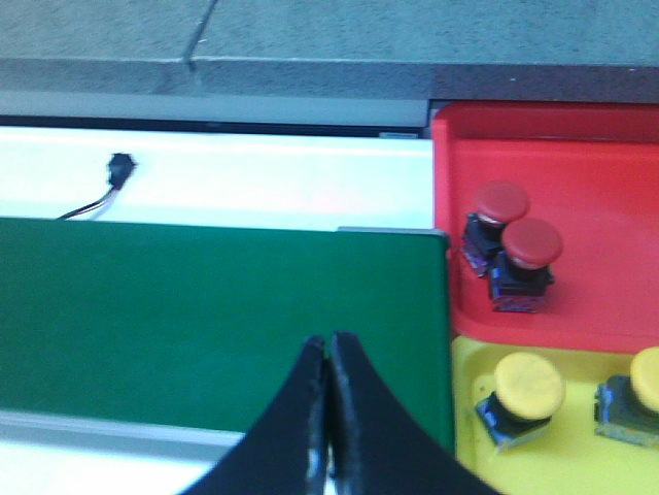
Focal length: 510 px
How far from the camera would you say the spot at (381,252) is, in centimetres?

about 35.2 centimetres

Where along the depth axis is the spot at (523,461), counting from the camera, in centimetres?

about 32.7 centimetres

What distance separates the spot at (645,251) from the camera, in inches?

about 16.3 inches

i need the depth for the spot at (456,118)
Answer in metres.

about 0.489 metres

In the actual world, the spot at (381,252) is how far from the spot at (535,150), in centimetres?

about 23.4 centimetres

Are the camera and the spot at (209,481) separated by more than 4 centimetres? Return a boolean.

true

